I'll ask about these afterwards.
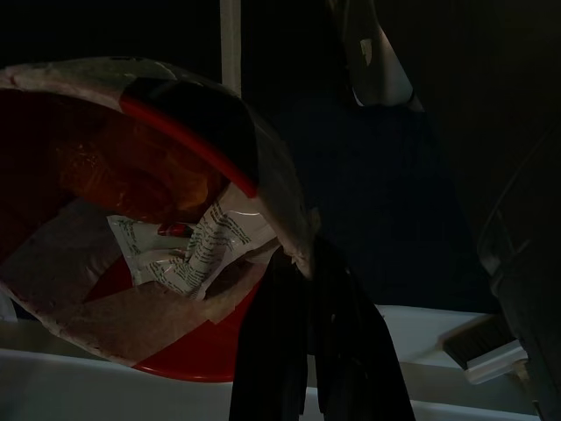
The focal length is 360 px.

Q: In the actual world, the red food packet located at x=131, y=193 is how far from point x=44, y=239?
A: 1.7 inches
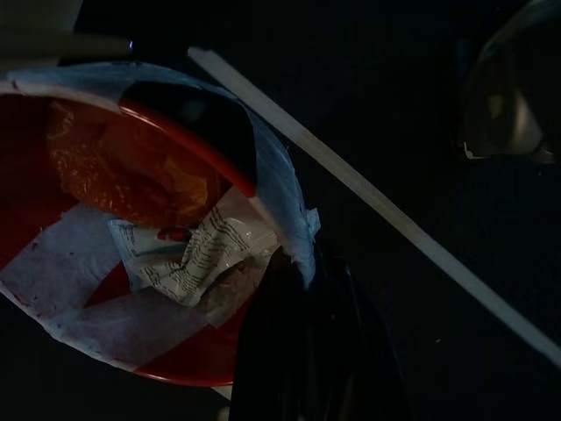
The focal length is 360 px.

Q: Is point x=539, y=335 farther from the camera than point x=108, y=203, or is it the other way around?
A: point x=539, y=335
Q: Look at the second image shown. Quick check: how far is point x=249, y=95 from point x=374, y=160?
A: 8.7 inches
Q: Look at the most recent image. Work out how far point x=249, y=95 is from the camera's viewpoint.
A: 21.8 inches
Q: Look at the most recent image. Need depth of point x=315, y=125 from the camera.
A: 21.9 inches
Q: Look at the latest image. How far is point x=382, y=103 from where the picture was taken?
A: 20.9 inches
